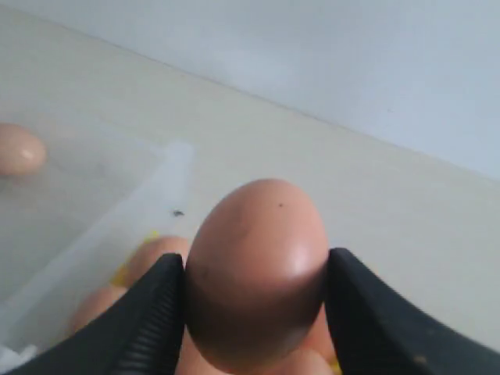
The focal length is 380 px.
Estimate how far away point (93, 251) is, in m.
0.219
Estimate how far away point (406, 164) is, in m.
0.457
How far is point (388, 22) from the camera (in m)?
0.394
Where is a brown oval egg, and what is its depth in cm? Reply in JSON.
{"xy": [255, 263], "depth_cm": 9.7}
